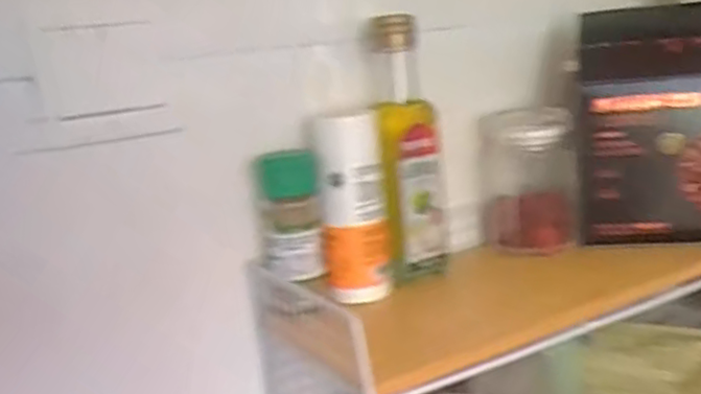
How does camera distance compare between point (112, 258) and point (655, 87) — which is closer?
point (112, 258)

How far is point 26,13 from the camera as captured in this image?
0.380 meters

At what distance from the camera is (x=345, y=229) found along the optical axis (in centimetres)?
48.8

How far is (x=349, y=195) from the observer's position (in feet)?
1.586

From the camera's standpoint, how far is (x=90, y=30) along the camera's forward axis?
433 millimetres

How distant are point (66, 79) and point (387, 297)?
25.3 centimetres

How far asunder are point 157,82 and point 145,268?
5.10 inches

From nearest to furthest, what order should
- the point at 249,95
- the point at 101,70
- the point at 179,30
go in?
the point at 101,70 < the point at 179,30 < the point at 249,95

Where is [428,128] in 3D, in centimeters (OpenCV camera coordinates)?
(5.6, -4.9, 51.6)

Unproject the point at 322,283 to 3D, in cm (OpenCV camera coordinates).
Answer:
(-1.9, 5.9, 49.4)

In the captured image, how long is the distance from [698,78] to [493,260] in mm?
200

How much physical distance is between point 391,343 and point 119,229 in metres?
0.194

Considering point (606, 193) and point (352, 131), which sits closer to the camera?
point (352, 131)

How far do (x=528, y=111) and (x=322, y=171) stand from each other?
18.5cm

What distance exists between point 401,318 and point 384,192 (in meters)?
0.088

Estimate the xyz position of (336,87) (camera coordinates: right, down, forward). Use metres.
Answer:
(-0.011, -0.087, 0.573)

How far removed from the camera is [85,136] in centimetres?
43.8

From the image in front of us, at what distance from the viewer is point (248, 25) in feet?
1.849

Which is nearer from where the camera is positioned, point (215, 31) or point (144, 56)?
point (144, 56)

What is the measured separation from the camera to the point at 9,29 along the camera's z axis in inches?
14.57

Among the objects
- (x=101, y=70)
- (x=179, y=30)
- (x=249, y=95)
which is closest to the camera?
(x=101, y=70)

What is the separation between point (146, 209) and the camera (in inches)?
19.33

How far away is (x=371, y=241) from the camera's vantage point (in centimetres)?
49.7
